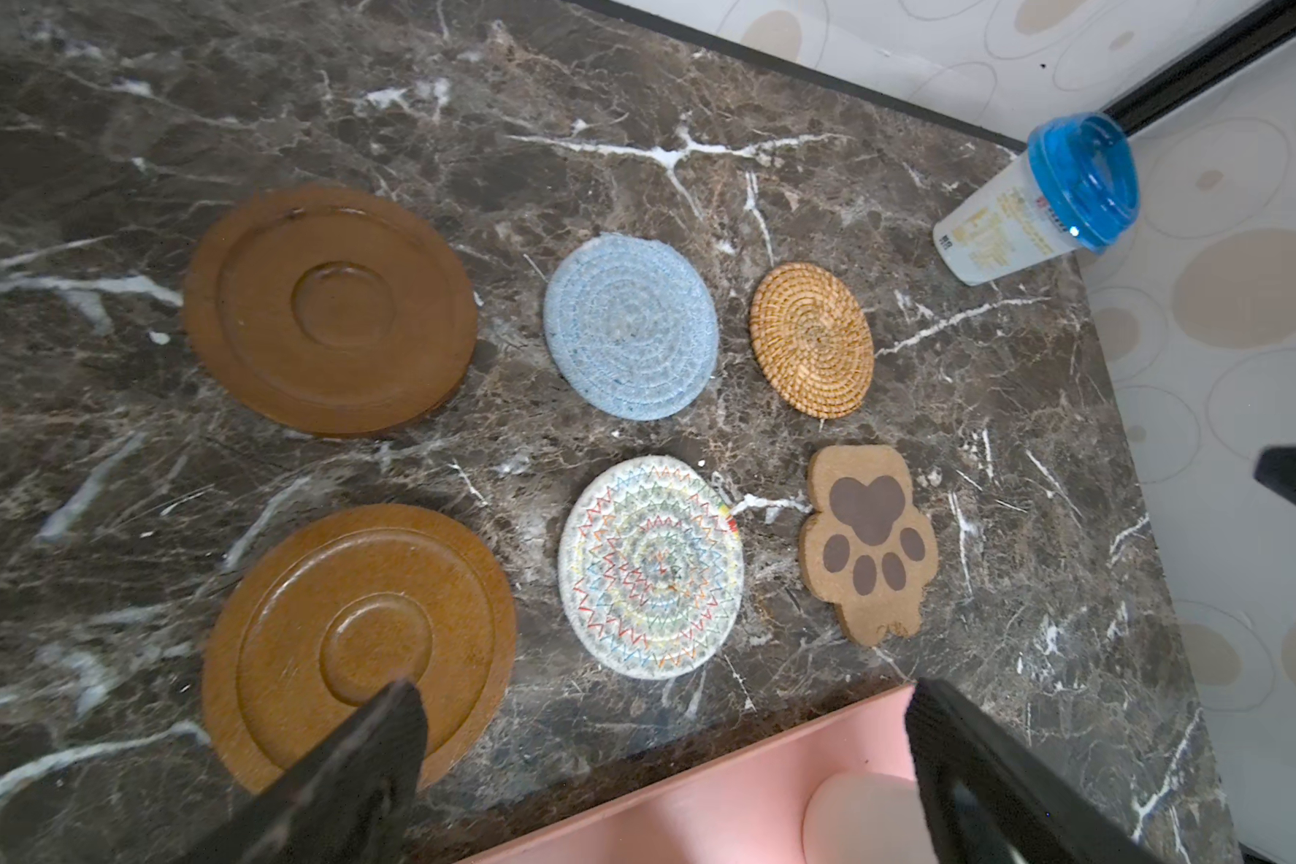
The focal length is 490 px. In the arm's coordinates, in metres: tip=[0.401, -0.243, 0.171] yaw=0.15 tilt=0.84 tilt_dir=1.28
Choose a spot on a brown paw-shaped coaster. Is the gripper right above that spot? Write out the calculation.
Brown paw-shaped coaster: pixel (866, 543)
Where the gripper would land: (525, 634)
Gap right in the picture ≈ 0.214 m
Gap up in the picture ≈ 0.044 m
Picture right, in the arm's axes = (cos(yaw), sin(yaw)) = (cos(0.15), sin(0.15)) = (0.989, 0.149)
Picture up, in the arm's axes = (-sin(yaw), cos(yaw)) = (-0.149, 0.989)
Move = gap right × picture right + gap up × picture up = 0.214 × (0.989, 0.149) + 0.044 × (-0.149, 0.989) = (0.205, 0.075) m
New position = tip + move = (0.401, -0.243) + (0.205, 0.075) = (0.606, -0.168) m
Distance to move = √(0.205² + 0.075²) = 0.218 m
Lined up (within 0.02 m)? 0.218 ≥ 0.02, so no
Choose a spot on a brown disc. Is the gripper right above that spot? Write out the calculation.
Brown disc: pixel (379, 597)
Where the gripper would land: (525, 634)
Gap right in the picture ≈ -0.062 m
Gap up in the picture ≈ 0.016 m
Picture right, in the arm's axes = (cos(yaw), sin(yaw)) = (cos(0.15), sin(0.15)) = (0.989, 0.149)
Picture up, in the arm's axes = (-sin(yaw), cos(yaw)) = (-0.149, 0.989)
Move = gap right × picture right + gap up × picture up = -0.062 × (0.989, 0.149) + 0.016 × (-0.149, 0.989) = (-0.064, 0.007) m
New position = tip + move = (0.401, -0.243) + (-0.064, 0.007) = (0.337, -0.236) m
Distance to move = √((-0.064)² + 0.007²) = 0.064 m
Lined up (within 0.02 m)? 0.064 ≥ 0.02, so no
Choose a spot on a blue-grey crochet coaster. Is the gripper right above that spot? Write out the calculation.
Blue-grey crochet coaster: pixel (627, 308)
Where the gripper would land: (525, 634)
Gap right in the picture ≈ 0.043 m
Gap up in the picture ≈ 0.162 m
Picture right, in the arm's axes = (cos(yaw), sin(yaw)) = (cos(0.15), sin(0.15)) = (0.989, 0.149)
Picture up, in the arm's axes = (-sin(yaw), cos(yaw)) = (-0.149, 0.989)
Move = gap right × picture right + gap up × picture up = 0.043 × (0.989, 0.149) + 0.162 × (-0.149, 0.989) = (0.018, 0.167) m
New position = tip + move = (0.401, -0.243) + (0.018, 0.167) = (0.419, -0.076) m
Distance to move = √(0.018² + 0.167²) = 0.168 m
Lined up (within 0.02 m)? 0.168 ≥ 0.02, so no
